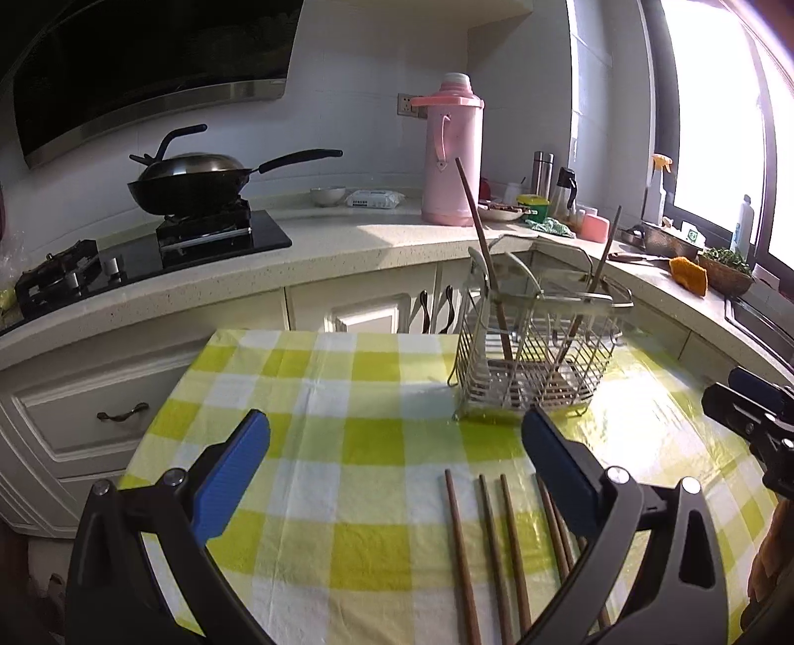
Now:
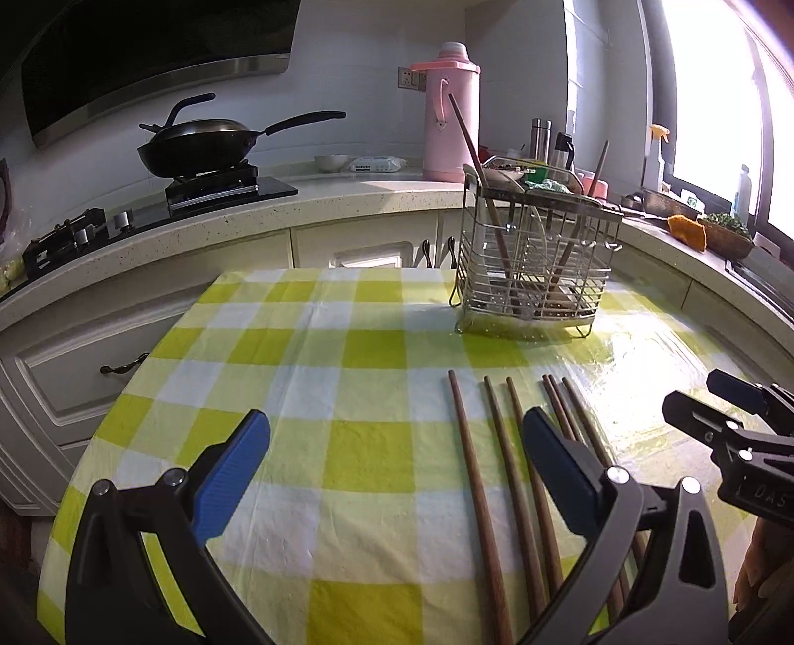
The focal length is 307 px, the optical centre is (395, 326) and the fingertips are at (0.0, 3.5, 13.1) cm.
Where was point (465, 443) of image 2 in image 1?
[458, 546]
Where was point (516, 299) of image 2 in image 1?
[515, 388]
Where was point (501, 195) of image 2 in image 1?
[508, 299]
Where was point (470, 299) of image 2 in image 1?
[469, 391]
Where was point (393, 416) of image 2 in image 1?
[392, 518]
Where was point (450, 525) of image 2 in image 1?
[441, 617]
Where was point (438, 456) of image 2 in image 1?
[433, 558]
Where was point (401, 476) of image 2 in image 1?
[400, 577]
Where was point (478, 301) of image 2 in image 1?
[477, 390]
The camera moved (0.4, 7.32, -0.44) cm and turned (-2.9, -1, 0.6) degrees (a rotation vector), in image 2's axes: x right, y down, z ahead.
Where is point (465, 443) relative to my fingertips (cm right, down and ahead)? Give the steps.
In image 1: (458, 546)
Lens distortion: too large to triangulate
Estimated depth: about 19.2 cm
Right of the camera: about 4.7 cm
Down from the camera: about 7.9 cm
Offset = (right, down, depth) - fingertips = (4.7, 7.9, 19.2) - (0.0, 3.5, 13.1) = (4.7, 4.4, 6.1) cm
Between the fingers? no
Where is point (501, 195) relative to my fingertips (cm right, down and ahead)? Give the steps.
In image 1: (508, 299)
Lens distortion: too large to triangulate
Estimated depth: about 22.0 cm
Right of the camera: about 8.5 cm
Down from the camera: about -10.6 cm
Offset = (right, down, depth) - fingertips = (8.5, -10.6, 22.0) - (0.0, 3.5, 13.1) = (8.5, -14.1, 8.9) cm
Between the fingers? no
